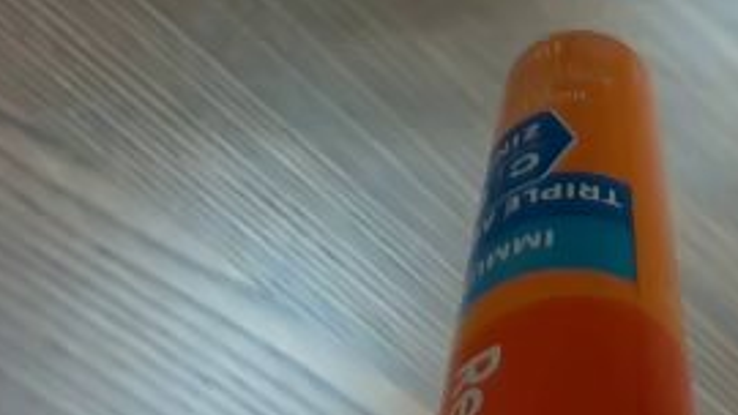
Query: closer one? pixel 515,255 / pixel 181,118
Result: pixel 515,255
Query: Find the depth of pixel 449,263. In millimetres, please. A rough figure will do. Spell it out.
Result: two hundred fifty-eight millimetres
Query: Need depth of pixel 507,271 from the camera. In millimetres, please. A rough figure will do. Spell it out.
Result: ninety-six millimetres
